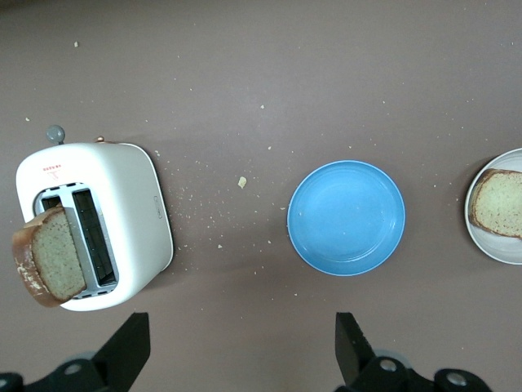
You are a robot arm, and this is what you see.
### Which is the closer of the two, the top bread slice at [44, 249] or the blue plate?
top bread slice

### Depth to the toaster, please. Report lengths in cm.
40

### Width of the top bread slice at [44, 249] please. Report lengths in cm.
8

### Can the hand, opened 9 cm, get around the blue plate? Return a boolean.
False

